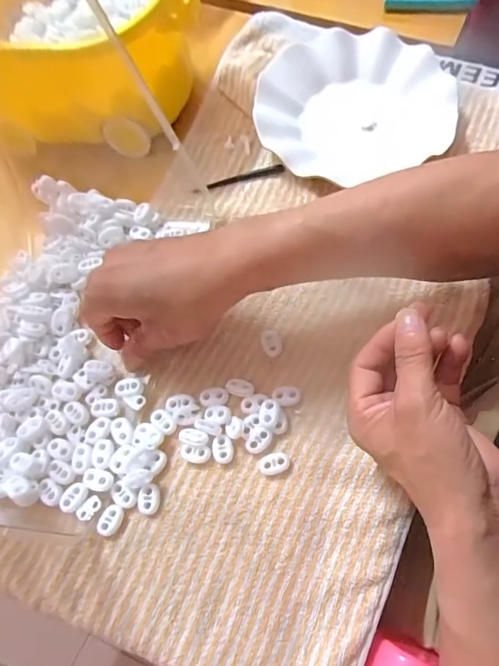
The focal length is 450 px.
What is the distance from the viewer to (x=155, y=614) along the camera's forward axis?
299mm

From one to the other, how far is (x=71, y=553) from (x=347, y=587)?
20.0 cm

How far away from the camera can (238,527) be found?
312 mm

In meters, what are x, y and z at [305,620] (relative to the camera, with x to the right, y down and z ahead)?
(0.037, 0.197, 0.273)

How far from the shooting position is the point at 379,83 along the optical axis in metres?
0.48

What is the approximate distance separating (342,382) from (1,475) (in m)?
0.27

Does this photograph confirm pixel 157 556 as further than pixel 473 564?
Yes

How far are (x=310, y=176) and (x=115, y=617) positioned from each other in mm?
382

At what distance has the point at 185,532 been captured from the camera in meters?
0.32

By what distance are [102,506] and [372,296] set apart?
267 mm

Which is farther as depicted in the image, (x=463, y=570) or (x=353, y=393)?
(x=353, y=393)

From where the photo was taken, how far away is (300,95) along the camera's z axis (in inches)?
19.37

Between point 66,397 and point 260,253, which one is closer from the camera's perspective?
point 260,253

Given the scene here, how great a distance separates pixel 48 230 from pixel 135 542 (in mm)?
279

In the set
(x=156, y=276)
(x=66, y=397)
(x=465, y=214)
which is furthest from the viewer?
(x=66, y=397)

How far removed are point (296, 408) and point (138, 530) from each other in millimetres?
148

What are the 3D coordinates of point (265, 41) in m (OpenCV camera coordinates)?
(0.025, -0.296, 0.543)

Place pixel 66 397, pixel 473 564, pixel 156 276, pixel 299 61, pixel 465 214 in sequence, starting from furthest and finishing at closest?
1. pixel 299 61
2. pixel 66 397
3. pixel 156 276
4. pixel 465 214
5. pixel 473 564

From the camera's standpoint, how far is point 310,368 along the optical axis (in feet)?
1.19

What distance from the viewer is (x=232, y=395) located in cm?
35.6

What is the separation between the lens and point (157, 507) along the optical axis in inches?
12.96

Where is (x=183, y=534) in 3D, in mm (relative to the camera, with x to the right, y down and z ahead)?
(-47, 150, 319)

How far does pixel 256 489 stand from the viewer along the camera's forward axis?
0.32 meters
